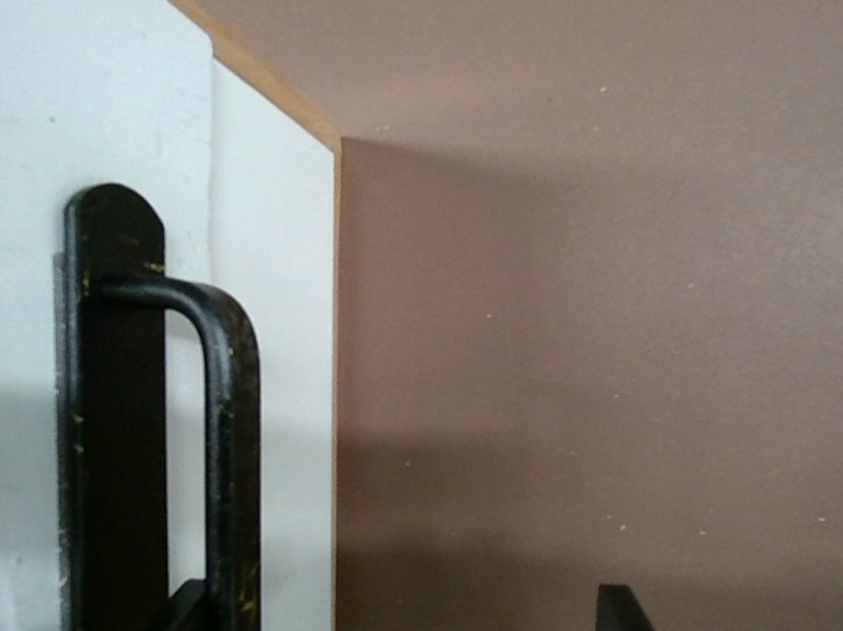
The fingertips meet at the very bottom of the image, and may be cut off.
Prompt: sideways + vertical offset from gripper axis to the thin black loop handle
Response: left: 41 mm, up: 80 mm

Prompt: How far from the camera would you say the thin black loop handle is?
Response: 135 mm

